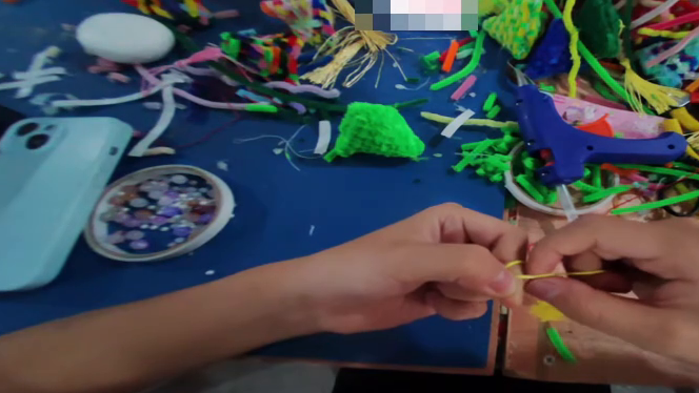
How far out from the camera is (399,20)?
37.8 cm

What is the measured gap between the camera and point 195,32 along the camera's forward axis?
0.372 m

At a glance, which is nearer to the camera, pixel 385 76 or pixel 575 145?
pixel 575 145

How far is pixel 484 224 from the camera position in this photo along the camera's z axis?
13.6 centimetres

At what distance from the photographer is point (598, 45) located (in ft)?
0.722

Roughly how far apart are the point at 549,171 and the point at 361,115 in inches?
5.14

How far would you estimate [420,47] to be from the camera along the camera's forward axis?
0.305 m

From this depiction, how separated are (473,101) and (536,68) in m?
0.067

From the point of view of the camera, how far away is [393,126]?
0.773ft

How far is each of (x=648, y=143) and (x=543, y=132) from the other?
0.243 ft

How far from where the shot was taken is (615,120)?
0.216 meters

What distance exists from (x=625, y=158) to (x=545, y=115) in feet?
0.228

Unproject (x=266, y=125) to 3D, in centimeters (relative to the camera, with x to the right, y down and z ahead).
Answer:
(-5.7, -7.2, 30.3)

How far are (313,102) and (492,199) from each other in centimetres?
17.6

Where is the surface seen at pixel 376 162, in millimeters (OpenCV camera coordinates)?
(20, -34, 266)

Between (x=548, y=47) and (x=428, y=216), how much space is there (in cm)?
22.7

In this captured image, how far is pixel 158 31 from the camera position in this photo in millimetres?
355

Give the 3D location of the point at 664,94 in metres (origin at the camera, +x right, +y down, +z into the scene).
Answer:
(0.239, -0.112, 0.201)

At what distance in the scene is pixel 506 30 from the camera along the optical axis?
0.846 feet
